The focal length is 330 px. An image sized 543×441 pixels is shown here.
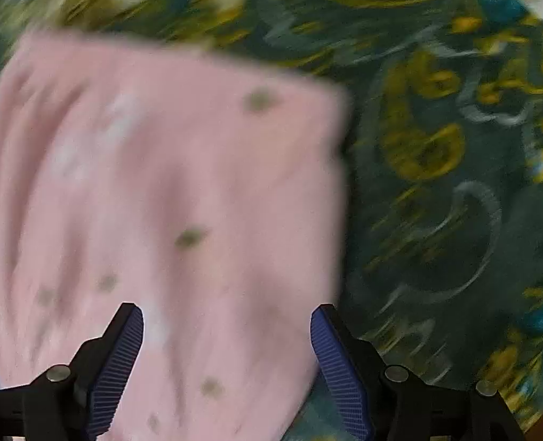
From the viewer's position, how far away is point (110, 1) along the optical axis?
0.652ft

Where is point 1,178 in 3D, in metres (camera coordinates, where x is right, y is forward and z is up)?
(-0.285, 0.263, 0.046)

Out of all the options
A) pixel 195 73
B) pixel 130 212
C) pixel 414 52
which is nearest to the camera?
pixel 414 52

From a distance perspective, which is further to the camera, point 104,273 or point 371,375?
point 104,273

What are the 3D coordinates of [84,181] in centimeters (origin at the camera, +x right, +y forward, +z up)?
(-13.9, 21.7, 2.9)

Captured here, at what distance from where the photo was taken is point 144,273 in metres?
0.216

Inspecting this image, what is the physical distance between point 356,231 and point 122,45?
0.197m

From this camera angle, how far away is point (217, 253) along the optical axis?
19.8 centimetres

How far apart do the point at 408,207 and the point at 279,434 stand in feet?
0.606

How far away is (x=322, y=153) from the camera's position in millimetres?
168

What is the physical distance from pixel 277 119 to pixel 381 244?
0.086 meters

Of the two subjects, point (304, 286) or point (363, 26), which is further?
point (304, 286)

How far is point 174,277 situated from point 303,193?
0.101 metres

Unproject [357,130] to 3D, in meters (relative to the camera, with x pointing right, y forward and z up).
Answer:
(0.045, 0.162, 0.046)

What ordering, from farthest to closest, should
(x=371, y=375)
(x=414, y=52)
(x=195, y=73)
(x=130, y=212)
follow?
(x=130, y=212), (x=195, y=73), (x=414, y=52), (x=371, y=375)

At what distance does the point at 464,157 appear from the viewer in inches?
5.75

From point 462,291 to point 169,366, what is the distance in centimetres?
21.0

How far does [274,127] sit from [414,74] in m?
0.081

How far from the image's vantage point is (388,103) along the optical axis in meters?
0.154

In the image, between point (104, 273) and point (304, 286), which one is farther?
point (104, 273)

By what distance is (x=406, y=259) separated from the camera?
16.6 centimetres

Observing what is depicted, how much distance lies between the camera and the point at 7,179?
255 millimetres

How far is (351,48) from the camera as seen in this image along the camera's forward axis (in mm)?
155
